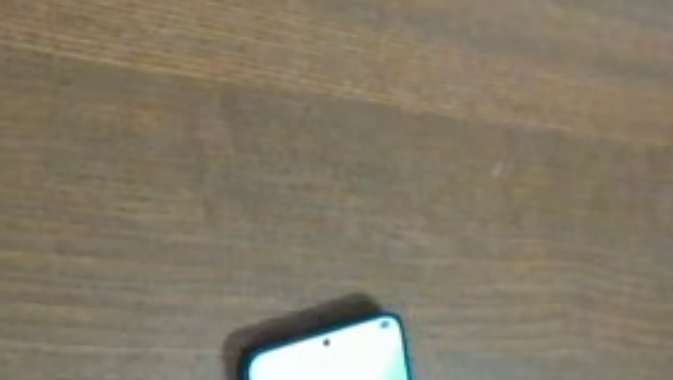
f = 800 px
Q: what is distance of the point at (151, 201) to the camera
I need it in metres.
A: Its depth is about 0.289 m.
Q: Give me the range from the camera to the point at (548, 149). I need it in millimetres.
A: Looks like 401 mm.
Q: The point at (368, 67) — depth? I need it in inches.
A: Depth: 13.6 in.
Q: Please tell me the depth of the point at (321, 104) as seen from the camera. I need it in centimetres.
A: The point at (321, 104) sits about 33.2 cm away.
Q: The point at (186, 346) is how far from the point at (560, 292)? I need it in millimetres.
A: It's about 195 mm.
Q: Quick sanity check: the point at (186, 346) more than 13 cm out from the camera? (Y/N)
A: Y
